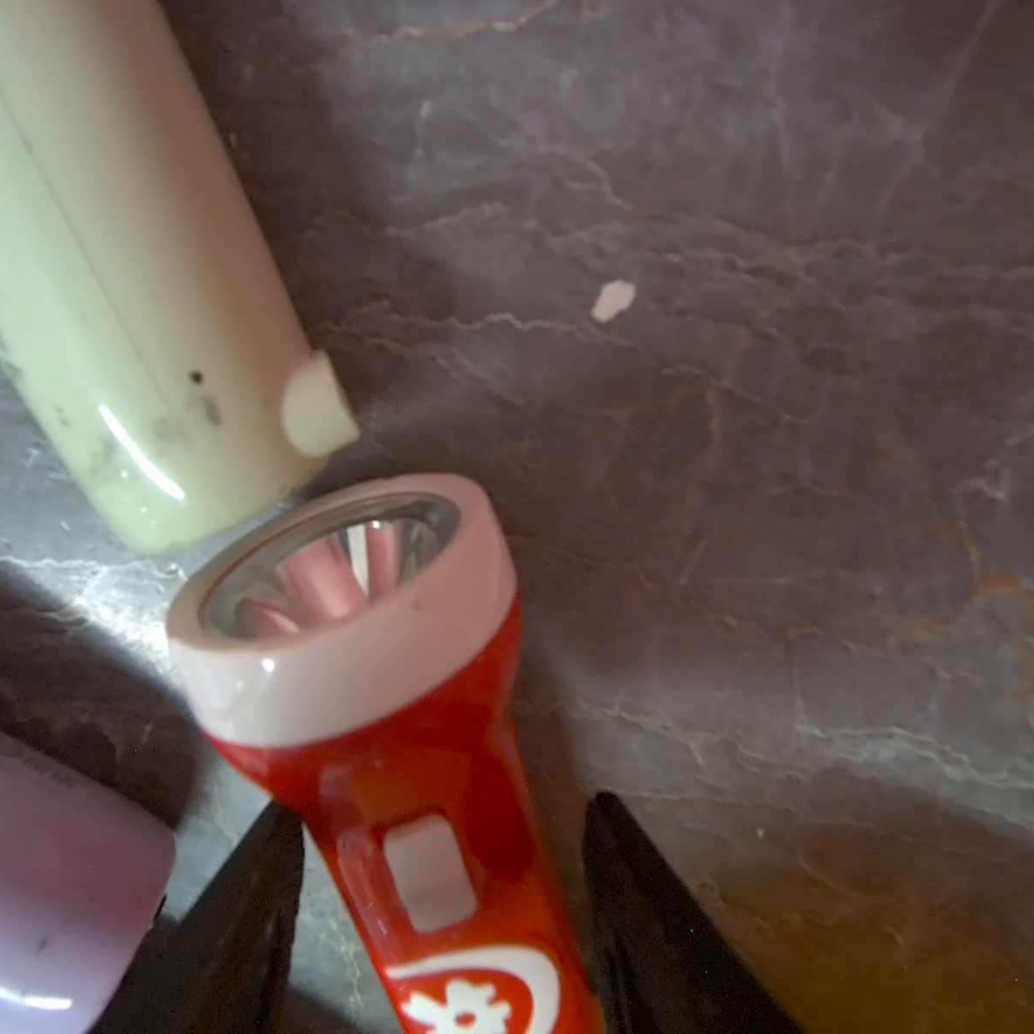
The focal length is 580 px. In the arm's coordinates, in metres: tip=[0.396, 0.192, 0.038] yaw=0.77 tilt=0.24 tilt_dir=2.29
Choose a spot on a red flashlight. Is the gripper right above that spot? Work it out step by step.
Red flashlight: at (345, 630)
Going straight down, the gripper lands at: (439, 838)
Gap right in the image ≈ -0.012 m
Gap up in the image ≈ 0.042 m
Image right, in the arm's axes = (cos(yaw), sin(yaw)) = (cos(0.77), sin(0.77)) = (0.718, 0.696)
Image up, in the arm's axes = (-sin(yaw), cos(yaw)) = (-0.696, 0.718)
Move = gap right * image right + gap up * image up = -0.012 * (0.718, 0.696) + 0.042 * (-0.696, 0.718) = (-0.038, 0.022) m
New position = tip + move = (0.396, 0.192) + (-0.038, 0.022) = (0.358, 0.214) m
Distance to move = sqrt((-0.038)^2 + 0.022^2) = 0.044 m
Lined up (within 0.02 m)? 0.044 >= 0.02, so no
